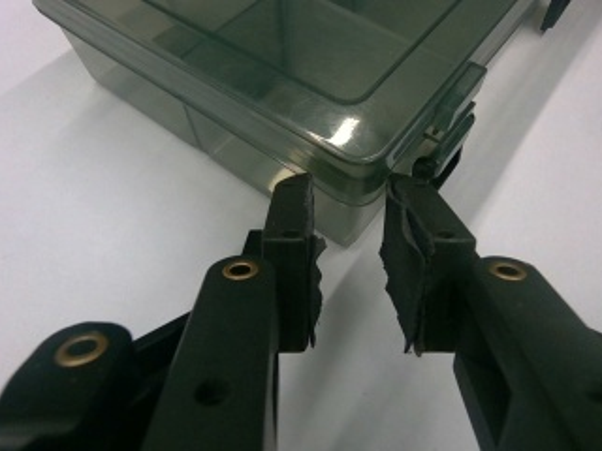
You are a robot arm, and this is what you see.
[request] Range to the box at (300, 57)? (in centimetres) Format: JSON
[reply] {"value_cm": 11.2}
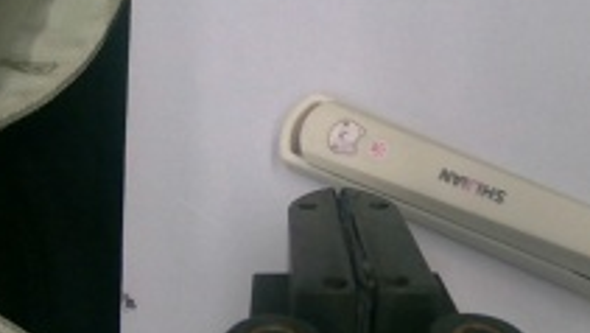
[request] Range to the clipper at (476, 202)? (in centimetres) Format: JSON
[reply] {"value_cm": 10.3}
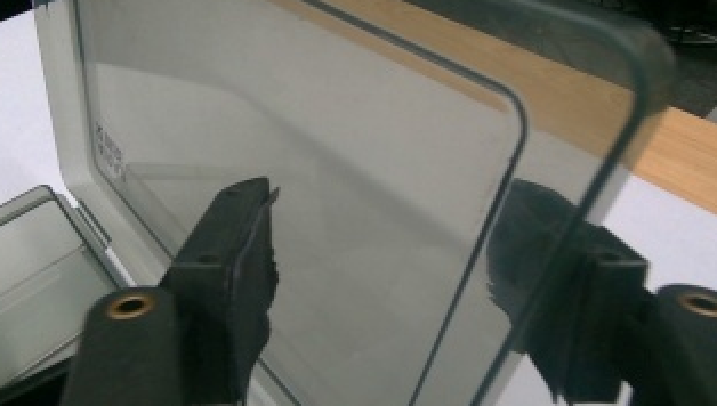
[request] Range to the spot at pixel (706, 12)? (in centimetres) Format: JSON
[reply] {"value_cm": 162.3}
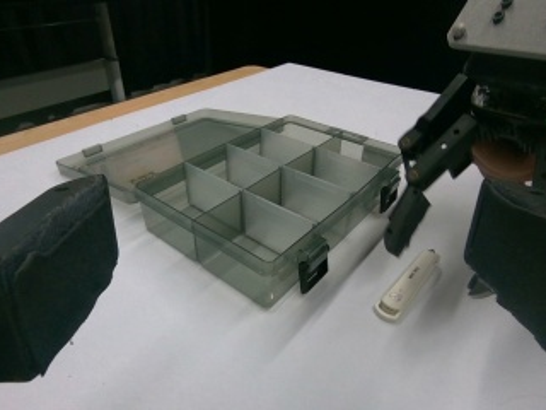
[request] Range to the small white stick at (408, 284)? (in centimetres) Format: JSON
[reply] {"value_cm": 25.3}
